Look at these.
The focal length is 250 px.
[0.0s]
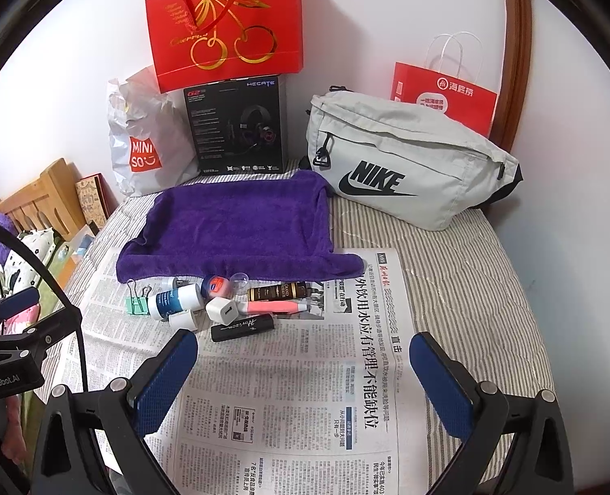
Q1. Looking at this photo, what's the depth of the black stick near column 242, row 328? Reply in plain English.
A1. In this image, the depth of the black stick near column 242, row 328 is roughly 28.6cm.

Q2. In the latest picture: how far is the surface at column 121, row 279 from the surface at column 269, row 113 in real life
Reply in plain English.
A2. Straight-line distance, the surface at column 269, row 113 to the surface at column 121, row 279: 42.7cm.

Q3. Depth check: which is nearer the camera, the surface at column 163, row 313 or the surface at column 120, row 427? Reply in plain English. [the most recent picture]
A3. Between the surface at column 163, row 313 and the surface at column 120, row 427, the one closer to the camera is the surface at column 120, row 427.

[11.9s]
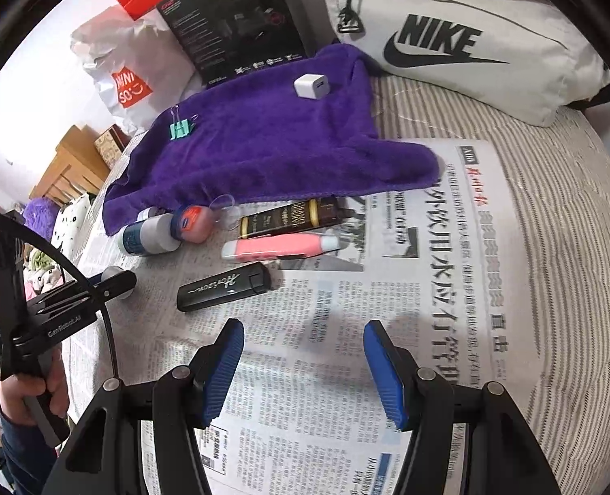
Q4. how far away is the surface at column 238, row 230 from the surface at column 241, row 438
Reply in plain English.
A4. distance from the surface at column 241, row 438 to the surface at column 238, row 230 is roughly 15.4cm

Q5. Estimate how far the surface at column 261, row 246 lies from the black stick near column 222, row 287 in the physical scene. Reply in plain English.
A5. The distance of the black stick near column 222, row 287 from the surface at column 261, row 246 is about 4.1cm.

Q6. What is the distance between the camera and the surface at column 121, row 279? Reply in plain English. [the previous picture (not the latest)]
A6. Measured from the camera, the surface at column 121, row 279 is 34.3cm away.

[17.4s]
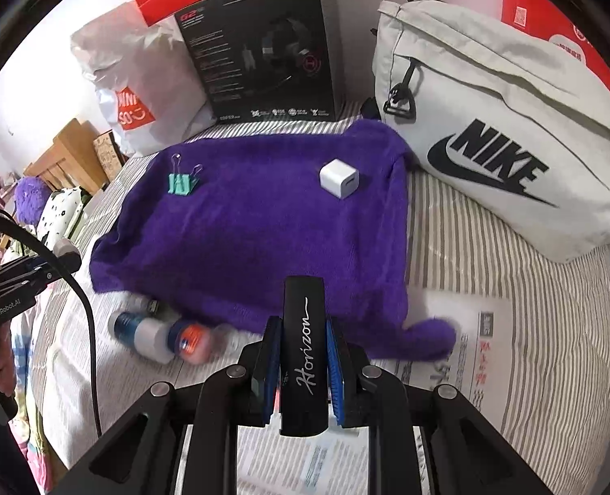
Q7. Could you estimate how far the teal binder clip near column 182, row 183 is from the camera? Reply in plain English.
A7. Along the camera's viewing axis, the teal binder clip near column 182, row 183 is 29.0cm out.

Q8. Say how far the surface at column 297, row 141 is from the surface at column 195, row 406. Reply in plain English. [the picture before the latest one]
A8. Going straight from the surface at column 297, row 141 to the surface at column 195, row 406 covers 22.6cm.

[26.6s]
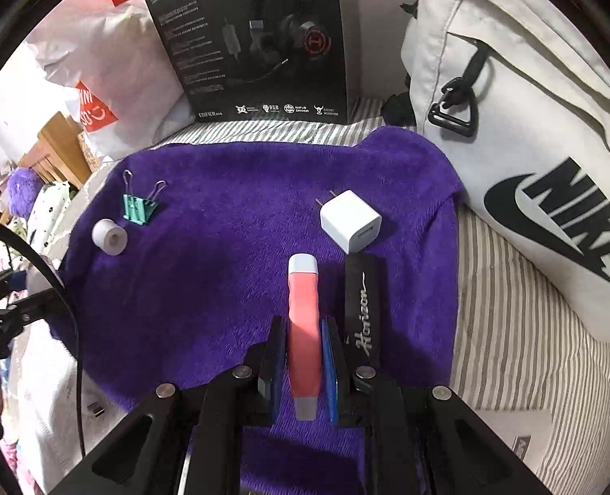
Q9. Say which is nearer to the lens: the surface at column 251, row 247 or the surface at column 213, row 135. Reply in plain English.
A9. Of the surface at column 251, row 247 and the surface at column 213, row 135, the lower depth value goes to the surface at column 251, row 247.

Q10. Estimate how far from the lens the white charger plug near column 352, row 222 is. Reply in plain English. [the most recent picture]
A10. Relative to the camera, the white charger plug near column 352, row 222 sits at a depth of 14.2cm.

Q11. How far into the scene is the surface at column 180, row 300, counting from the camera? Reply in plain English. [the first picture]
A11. The camera is separated from the surface at column 180, row 300 by 29.1cm.

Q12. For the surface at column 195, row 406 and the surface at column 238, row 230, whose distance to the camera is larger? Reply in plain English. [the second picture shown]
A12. Of the two, the surface at column 195, row 406 and the surface at column 238, row 230, the farther is the surface at column 238, row 230.

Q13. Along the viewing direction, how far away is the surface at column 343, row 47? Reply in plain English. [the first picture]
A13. The surface at column 343, row 47 sits 41.9cm from the camera.

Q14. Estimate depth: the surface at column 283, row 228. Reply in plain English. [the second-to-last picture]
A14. The camera is separated from the surface at column 283, row 228 by 23.9cm.

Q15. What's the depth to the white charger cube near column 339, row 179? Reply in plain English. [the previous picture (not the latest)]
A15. The z-distance from the camera to the white charger cube near column 339, row 179 is 22.9cm.

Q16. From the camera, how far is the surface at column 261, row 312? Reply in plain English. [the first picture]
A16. The camera depth at the surface at column 261, row 312 is 30.7cm.

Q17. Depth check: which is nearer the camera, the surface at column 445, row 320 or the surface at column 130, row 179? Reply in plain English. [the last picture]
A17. Comparing how far the surface at column 445, row 320 and the surface at column 130, row 179 are from the camera, the nearer is the surface at column 445, row 320.

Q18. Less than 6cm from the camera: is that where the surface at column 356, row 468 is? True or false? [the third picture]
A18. False.

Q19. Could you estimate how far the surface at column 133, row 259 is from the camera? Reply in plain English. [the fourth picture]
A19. In camera coordinates, the surface at column 133, row 259 has a depth of 18.6cm.

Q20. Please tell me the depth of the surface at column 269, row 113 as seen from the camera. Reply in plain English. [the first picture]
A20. The surface at column 269, row 113 appears at a camera distance of 46.2cm.

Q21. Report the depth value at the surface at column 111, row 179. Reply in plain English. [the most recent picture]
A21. From the lens, the surface at column 111, row 179 is about 21.6cm away.

